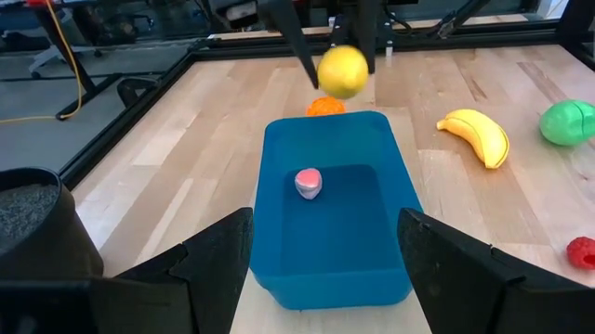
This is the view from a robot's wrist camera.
If the photo is trimmed a little at a time from the bottom, which of the pink toy or the yellow lemon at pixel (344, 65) gets cut off first? -> the pink toy
Which has less clearance from the photo's bottom edge, the pink toy or the yellow lemon? -> the pink toy
